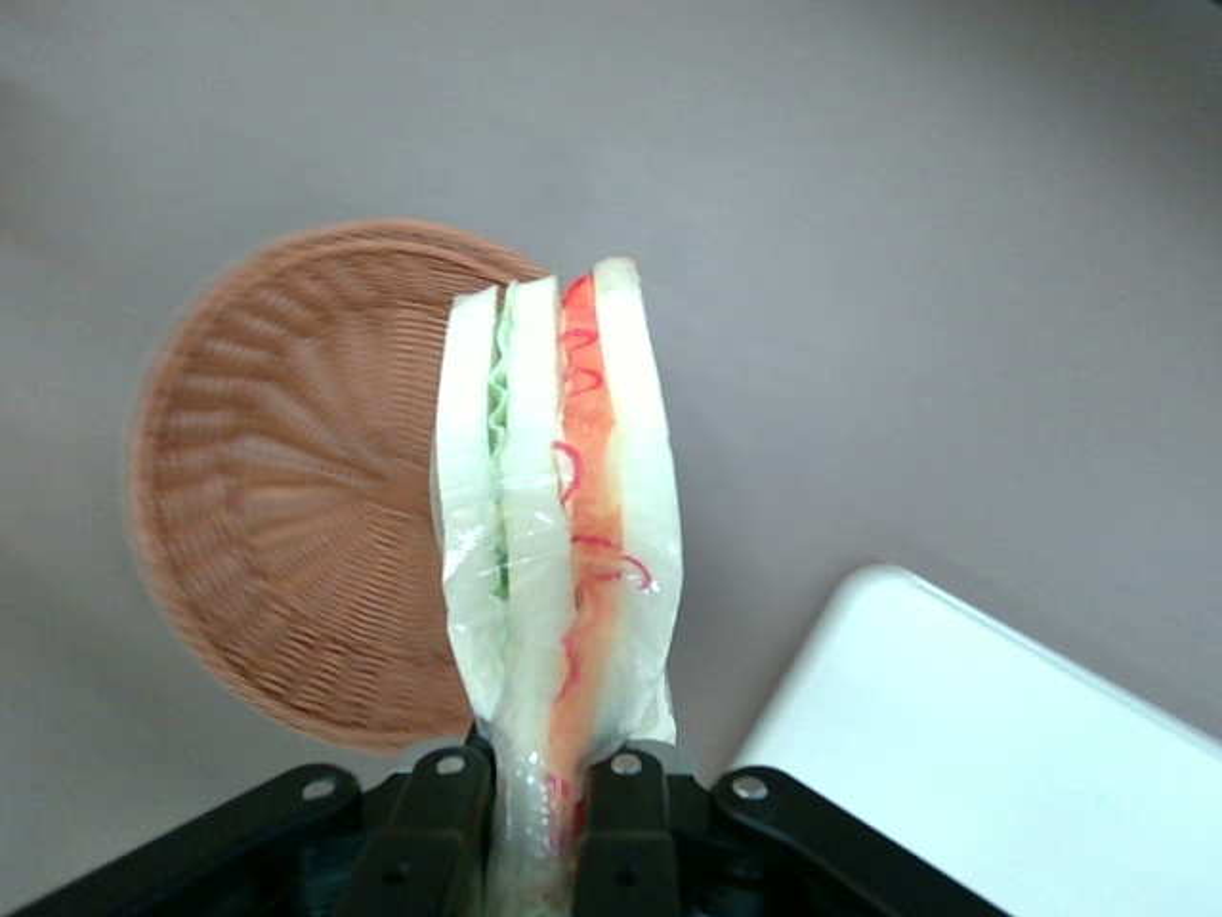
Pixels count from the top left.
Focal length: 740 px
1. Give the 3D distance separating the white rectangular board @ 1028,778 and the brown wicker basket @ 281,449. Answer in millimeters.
508
